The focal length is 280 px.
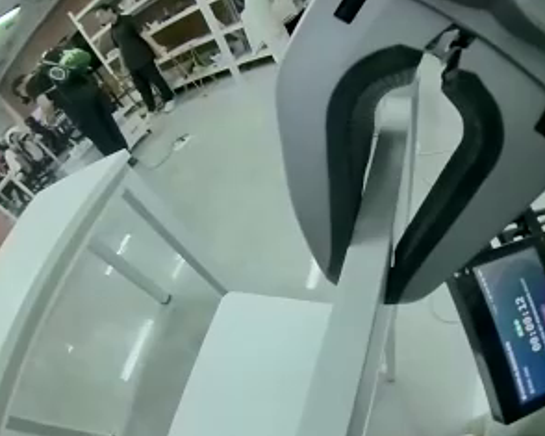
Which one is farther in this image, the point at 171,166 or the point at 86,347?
the point at 171,166

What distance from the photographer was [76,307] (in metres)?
1.76

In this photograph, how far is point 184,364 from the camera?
3.577 ft

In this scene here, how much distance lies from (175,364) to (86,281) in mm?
1285

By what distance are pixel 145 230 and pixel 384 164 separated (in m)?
2.07

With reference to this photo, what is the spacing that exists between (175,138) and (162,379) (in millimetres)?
2524

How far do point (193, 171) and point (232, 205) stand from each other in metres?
0.71

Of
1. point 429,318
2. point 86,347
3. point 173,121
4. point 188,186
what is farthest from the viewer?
point 173,121

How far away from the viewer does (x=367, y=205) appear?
125 mm

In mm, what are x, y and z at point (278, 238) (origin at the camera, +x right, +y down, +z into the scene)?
(31, 98, 1389)

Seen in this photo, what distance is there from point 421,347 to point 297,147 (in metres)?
0.97

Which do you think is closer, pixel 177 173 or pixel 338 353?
pixel 338 353

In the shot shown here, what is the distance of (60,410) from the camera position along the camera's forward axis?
119.2cm

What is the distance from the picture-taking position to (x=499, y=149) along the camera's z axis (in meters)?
0.07

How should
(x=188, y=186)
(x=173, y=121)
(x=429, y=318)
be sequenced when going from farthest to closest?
(x=173, y=121) → (x=188, y=186) → (x=429, y=318)

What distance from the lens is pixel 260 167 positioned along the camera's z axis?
1.91 m

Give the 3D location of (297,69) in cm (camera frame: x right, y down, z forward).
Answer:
(0.7, -4.7, 8.8)

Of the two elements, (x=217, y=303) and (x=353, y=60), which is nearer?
(x=353, y=60)

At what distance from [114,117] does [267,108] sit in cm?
175.1

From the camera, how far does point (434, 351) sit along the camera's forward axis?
768 mm

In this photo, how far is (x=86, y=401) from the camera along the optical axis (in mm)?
1161

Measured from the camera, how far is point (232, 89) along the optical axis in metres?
3.42

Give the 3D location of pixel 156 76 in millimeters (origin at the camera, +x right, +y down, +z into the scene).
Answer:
(-1545, -1959, 3778)
